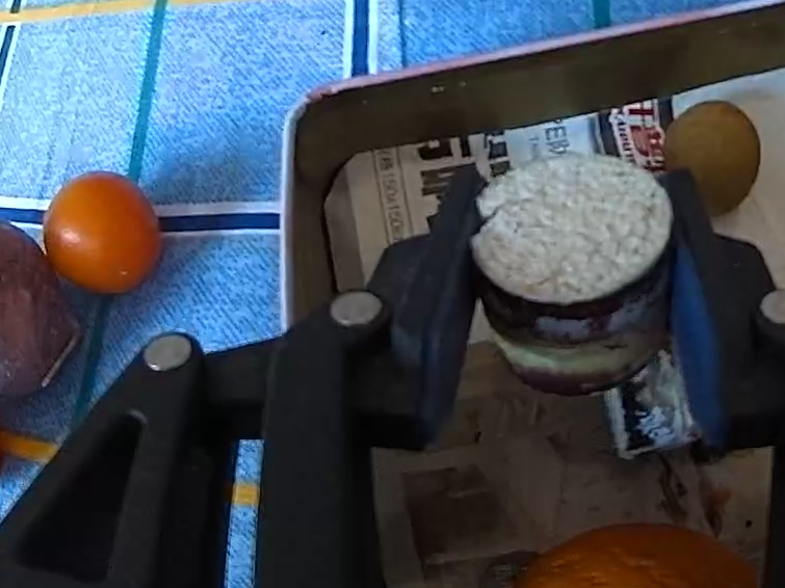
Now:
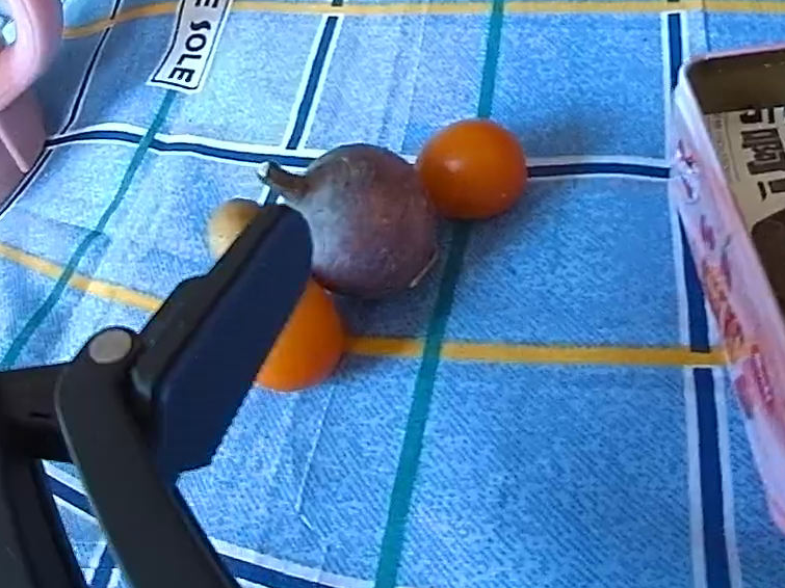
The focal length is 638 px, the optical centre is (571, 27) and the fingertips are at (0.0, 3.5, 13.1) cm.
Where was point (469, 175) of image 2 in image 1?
[86, 247]
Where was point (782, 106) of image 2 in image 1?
[481, 133]
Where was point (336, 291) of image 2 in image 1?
out of view
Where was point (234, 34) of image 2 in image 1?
out of view
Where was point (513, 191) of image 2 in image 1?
[138, 264]
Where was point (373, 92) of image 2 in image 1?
[41, 121]
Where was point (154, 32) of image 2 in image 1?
out of view
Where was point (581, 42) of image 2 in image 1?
[248, 40]
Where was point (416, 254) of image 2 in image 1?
[29, 357]
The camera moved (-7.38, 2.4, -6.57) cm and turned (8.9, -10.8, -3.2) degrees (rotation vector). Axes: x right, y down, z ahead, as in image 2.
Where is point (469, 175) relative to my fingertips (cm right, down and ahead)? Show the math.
Same point in image 1: (86, 247)
Lens distortion: too large to triangulate
Depth ≈ 20.0 cm
Right of the camera = (x - centre x) * depth / focal length = (469 - 571) * 20.0 / 638 = -3.2 cm
Down from the camera = (y - centre y) * depth / focal length = (175 - 27) * 20.0 / 638 = 4.6 cm
From the fingertips = (right, down, depth) - fingertips = (-3.2, 4.6, 20.0) - (0.0, 3.5, 13.1) = (-3.2, 1.1, 6.9) cm
Between the fingers? no
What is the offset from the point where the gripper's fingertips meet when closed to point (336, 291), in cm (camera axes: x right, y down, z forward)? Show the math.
Same point in image 1: out of view, so can't triangulate
Depth ≈ 16.6 cm
Right of the camera ≈ -6.9 cm
Down from the camera ≈ 7.7 cm
From the fingertips = (right, down, depth) - fingertips = (-6.9, 7.7, 16.6) - (0.0, 3.5, 13.1) = (-6.9, 4.2, 3.5) cm
Between the fingers? no
